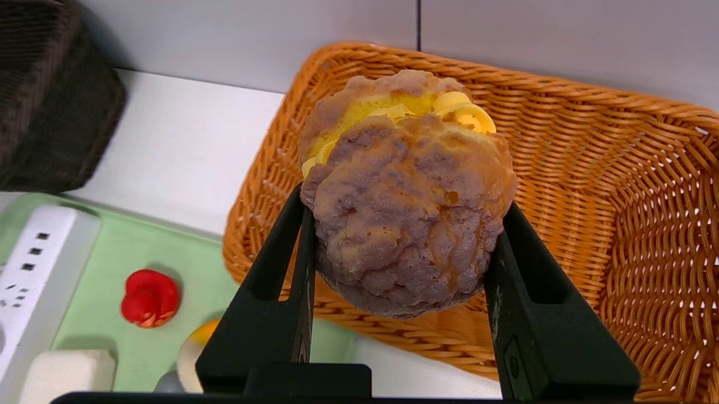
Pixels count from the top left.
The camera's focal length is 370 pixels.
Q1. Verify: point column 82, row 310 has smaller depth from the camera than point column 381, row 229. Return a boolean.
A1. False

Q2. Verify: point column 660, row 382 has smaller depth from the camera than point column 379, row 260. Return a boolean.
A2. False

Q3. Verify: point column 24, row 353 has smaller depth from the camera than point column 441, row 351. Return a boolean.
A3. False

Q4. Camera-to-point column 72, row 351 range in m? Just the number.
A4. 0.295

